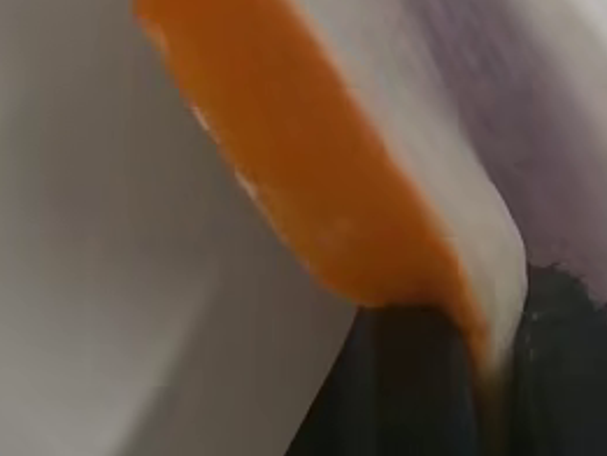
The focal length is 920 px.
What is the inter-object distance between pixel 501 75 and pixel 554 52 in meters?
0.015

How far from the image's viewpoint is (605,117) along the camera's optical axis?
0.139 metres

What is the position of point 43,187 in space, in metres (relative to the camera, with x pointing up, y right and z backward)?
(0.005, -0.029, -0.106)

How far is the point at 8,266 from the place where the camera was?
0.333ft

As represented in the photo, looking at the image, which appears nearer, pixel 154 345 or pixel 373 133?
pixel 373 133

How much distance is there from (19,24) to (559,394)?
8.0 centimetres

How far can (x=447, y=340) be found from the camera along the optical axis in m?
0.072

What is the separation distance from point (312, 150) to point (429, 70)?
0.129 feet

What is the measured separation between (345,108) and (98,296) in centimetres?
4.2

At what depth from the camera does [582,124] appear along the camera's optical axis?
0.133 meters

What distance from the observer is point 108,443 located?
0.097m

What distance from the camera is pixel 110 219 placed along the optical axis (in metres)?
0.106

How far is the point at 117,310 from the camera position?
10.3 centimetres

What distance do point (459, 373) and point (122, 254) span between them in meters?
0.049

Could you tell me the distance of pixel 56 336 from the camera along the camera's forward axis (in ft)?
0.328

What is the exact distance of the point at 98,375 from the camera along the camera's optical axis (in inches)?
3.91

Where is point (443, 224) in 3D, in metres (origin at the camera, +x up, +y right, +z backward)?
(0.000, 0.011, -0.073)

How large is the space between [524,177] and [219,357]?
0.148 ft

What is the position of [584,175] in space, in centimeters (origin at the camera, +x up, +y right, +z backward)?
(0.7, 3.9, -12.6)
